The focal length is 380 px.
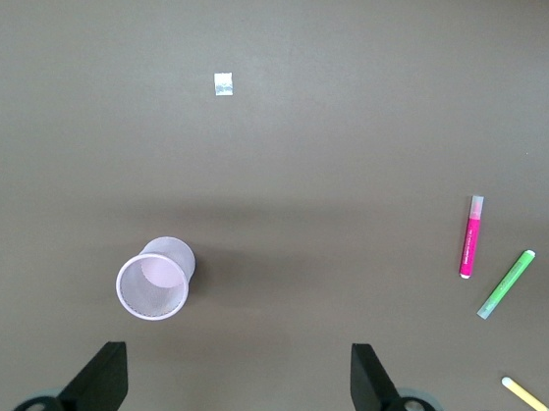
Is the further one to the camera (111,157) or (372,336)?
(372,336)

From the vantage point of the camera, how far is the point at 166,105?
53.1 cm

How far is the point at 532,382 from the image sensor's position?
2.181 ft

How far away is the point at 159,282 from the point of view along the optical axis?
1.882 ft

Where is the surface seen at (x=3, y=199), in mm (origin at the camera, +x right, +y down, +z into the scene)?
(-394, -9, 538)

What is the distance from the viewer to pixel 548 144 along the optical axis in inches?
23.00

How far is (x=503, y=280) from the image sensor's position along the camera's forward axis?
618 mm

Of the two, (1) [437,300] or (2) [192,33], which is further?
(1) [437,300]

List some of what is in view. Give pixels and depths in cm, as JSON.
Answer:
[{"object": "small white scrap", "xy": [224, 85], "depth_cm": 53.1}, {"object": "pink cup", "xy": [155, 279], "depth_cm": 57.2}, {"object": "pink marker", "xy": [470, 236], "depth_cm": 59.4}]

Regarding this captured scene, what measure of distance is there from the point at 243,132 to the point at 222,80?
0.077 meters

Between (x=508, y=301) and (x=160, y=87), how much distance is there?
64.1cm

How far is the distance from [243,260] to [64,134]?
1.032 feet

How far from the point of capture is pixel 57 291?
0.571 m

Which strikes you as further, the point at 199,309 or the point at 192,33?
the point at 199,309

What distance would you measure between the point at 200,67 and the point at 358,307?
43.7 centimetres

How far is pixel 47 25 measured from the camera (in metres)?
0.499

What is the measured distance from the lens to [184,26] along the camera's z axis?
0.512m

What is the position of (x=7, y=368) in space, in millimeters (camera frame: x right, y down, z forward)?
(-427, 260, 589)
